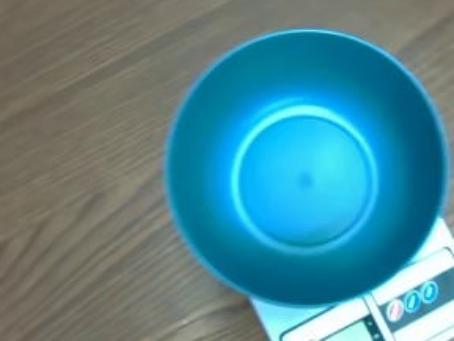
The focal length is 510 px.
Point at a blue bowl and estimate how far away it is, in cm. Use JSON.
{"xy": [308, 161], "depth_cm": 36.8}
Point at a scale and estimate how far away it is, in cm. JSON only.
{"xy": [388, 326], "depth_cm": 37.2}
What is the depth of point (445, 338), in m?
0.375
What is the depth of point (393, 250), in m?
0.319
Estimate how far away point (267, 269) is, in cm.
33.8
